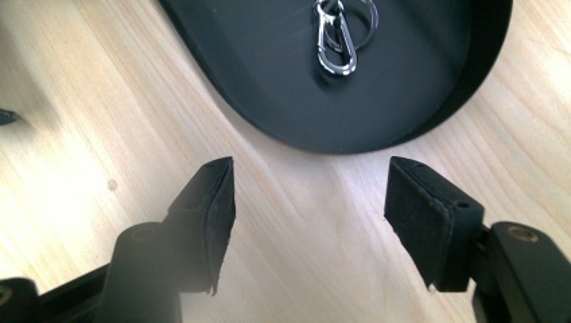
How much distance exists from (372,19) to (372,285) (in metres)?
0.150

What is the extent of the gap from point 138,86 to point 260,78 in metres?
0.072

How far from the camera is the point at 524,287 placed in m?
0.051

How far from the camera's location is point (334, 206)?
165 millimetres

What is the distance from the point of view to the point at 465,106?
0.165m

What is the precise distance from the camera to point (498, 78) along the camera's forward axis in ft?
0.543

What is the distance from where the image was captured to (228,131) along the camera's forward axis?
167mm

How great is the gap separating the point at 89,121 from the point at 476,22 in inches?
8.82

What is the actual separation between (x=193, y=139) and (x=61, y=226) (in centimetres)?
9.2

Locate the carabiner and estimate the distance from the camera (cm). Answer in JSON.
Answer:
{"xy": [336, 41], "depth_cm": 16.5}

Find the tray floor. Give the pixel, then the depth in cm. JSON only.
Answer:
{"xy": [270, 74], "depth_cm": 16.6}

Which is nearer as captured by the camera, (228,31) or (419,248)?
(419,248)

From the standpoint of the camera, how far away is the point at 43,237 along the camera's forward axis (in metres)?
0.167

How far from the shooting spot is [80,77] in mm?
171

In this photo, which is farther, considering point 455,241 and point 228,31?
point 228,31

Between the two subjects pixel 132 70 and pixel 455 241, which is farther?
pixel 132 70

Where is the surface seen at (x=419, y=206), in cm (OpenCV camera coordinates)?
(3.8, 1.3, 8.1)

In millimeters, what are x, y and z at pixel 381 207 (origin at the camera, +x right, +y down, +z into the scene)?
(54, 26, 164)

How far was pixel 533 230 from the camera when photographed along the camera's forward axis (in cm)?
6.5
